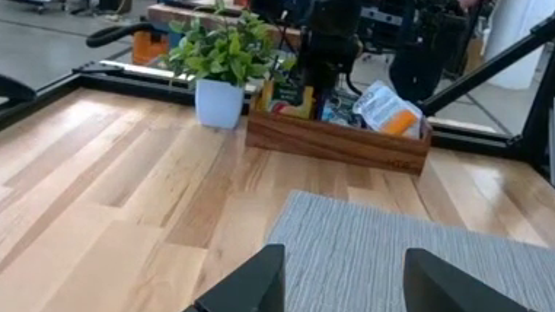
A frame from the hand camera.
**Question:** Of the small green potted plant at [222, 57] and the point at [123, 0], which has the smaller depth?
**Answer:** the small green potted plant at [222, 57]

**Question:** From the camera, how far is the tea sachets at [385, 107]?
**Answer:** 649mm

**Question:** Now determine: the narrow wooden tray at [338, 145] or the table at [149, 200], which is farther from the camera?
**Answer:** the narrow wooden tray

